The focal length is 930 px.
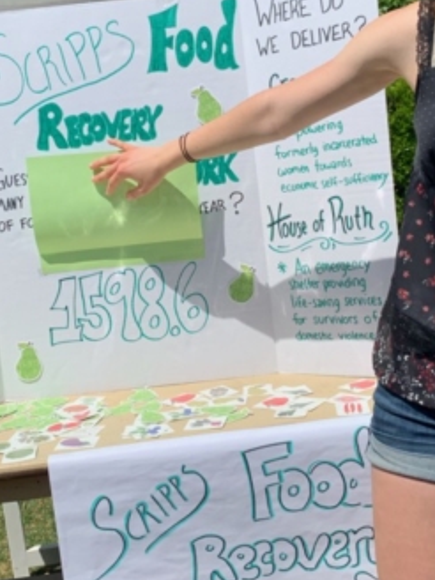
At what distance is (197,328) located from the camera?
2.32 m

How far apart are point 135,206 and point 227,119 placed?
43cm

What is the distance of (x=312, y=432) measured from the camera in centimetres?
189

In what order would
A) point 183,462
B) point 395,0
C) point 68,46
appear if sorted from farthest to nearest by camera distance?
point 395,0 > point 68,46 > point 183,462

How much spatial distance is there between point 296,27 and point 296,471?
1.04 metres

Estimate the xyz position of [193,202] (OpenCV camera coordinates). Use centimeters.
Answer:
(-6, -21, 226)

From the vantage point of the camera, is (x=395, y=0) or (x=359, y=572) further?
(x=395, y=0)

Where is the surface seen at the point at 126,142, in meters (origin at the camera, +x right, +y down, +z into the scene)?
(-0.22, -0.36, 2.22)

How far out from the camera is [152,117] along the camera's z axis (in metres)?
2.24

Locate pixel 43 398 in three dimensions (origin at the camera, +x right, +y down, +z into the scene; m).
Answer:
(-0.42, 0.26, 2.29)

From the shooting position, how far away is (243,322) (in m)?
2.33

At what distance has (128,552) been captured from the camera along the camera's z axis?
6.20 feet

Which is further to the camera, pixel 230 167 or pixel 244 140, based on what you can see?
pixel 230 167

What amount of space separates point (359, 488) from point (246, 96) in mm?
968

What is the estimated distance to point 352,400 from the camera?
210 cm

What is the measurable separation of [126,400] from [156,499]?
16.1 inches

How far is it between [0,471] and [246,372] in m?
0.72

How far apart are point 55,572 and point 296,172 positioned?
149 centimetres

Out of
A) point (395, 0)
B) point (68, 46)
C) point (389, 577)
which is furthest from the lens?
point (395, 0)

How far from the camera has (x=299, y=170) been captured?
227 centimetres

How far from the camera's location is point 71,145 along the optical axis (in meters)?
2.22

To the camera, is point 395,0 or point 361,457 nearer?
point 361,457

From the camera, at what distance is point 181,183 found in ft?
7.32
